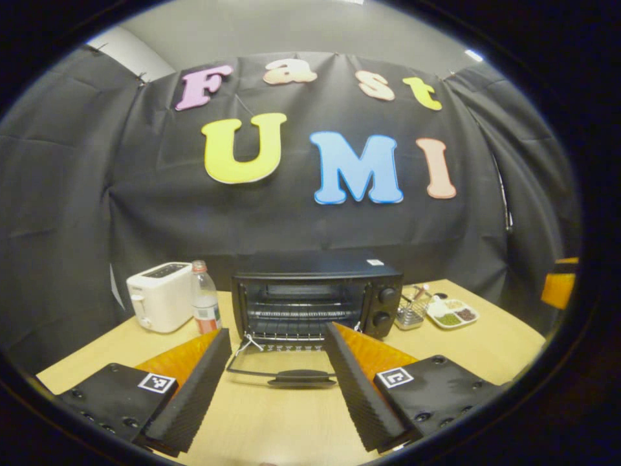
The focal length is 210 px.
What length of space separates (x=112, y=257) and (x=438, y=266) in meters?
1.497

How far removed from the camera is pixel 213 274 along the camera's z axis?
727 millimetres

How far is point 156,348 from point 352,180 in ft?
2.869

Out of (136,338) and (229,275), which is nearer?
(136,338)

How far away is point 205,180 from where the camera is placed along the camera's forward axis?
696mm

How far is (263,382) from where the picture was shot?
11.49 inches

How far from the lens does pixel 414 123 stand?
2.529ft

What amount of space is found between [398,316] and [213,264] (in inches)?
26.59

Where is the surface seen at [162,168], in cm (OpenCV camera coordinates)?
(-60.4, -32.0, 66.8)

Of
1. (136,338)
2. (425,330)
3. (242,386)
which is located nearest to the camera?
(242,386)

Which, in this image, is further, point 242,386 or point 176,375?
point 242,386

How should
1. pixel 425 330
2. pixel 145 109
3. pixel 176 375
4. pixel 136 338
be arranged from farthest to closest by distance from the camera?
pixel 145 109 > pixel 425 330 > pixel 136 338 > pixel 176 375

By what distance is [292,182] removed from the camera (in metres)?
0.736

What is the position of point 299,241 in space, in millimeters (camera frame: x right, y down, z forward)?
(-41, 36, 755)

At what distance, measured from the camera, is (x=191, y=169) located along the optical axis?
0.686 meters

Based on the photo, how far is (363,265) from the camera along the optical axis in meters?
0.476

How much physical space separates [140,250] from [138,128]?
0.717 meters

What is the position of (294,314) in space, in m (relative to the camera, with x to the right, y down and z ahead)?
(-0.037, 0.248, 0.514)

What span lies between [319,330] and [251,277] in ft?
0.745

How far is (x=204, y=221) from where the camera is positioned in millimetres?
708

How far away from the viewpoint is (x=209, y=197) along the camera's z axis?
2.308 ft

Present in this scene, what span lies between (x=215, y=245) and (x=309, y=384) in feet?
2.079

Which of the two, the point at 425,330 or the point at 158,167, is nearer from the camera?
the point at 425,330
